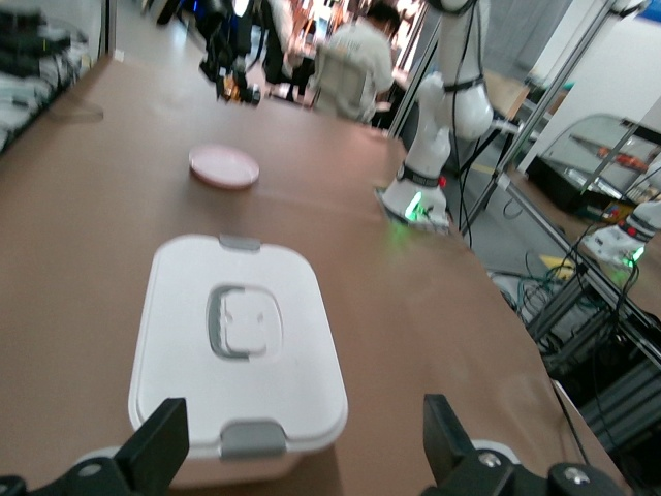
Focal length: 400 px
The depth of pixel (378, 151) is 1667 millimeters.
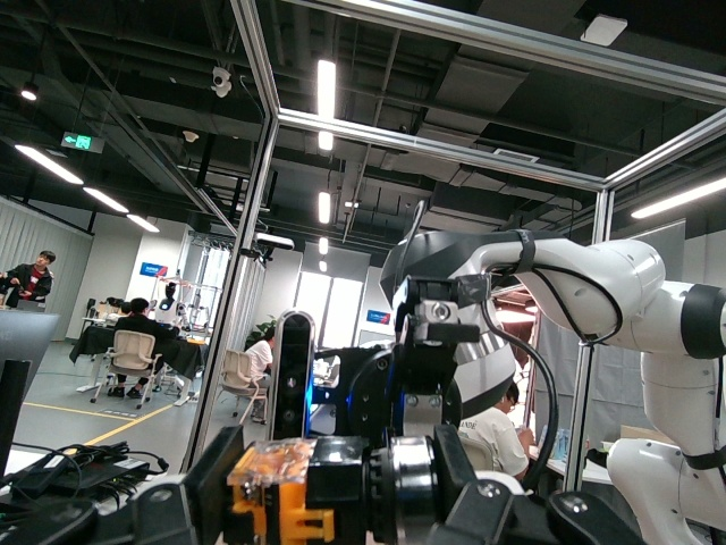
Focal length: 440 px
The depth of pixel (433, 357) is 288 millimeters.
